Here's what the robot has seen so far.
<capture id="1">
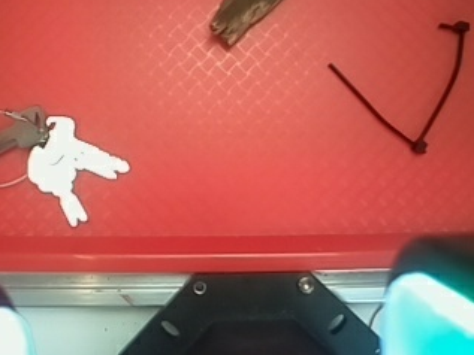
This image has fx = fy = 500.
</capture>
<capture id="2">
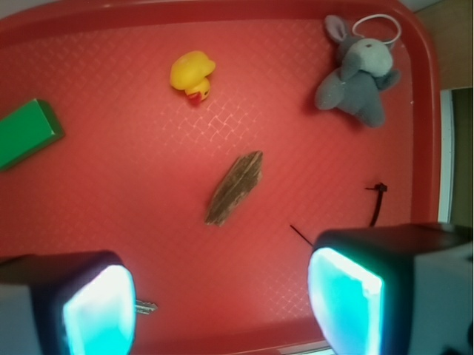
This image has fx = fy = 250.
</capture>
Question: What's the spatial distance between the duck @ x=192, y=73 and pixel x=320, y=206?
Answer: ~5.8 inches

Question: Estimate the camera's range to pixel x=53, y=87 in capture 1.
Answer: ~11.2 inches

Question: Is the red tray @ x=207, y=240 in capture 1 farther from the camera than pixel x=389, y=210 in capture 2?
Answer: Yes

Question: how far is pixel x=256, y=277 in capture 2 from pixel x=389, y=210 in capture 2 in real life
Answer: ~5.4 inches

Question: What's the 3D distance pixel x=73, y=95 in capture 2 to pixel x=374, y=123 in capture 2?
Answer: ~8.6 inches

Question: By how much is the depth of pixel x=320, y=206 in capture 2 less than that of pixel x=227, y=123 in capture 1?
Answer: 3.4 inches

